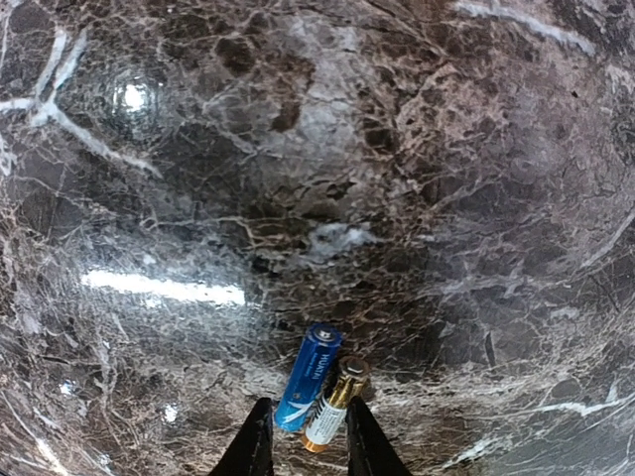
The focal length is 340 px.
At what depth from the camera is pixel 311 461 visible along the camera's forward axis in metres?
0.126

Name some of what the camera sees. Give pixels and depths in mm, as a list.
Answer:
- batteries [319, 382]: 96 mm

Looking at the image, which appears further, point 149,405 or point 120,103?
point 149,405

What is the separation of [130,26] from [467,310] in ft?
0.418

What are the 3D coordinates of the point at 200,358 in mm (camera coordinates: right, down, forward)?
(-36, 40, 107)

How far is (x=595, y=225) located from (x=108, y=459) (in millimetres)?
252

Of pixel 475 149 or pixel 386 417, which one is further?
pixel 386 417

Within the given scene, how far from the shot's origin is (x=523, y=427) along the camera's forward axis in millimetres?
118

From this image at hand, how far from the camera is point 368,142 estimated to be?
0.262 ft

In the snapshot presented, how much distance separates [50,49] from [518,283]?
16.2 cm

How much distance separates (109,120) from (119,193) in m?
0.021

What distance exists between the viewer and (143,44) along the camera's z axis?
0.236 ft

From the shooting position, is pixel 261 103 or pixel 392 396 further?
pixel 392 396

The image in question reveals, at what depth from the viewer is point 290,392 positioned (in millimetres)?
99

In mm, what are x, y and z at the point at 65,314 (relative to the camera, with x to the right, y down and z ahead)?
(-92, 29, 105)

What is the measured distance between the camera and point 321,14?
0.226ft

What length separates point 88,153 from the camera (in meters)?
0.083

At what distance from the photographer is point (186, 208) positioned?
88mm
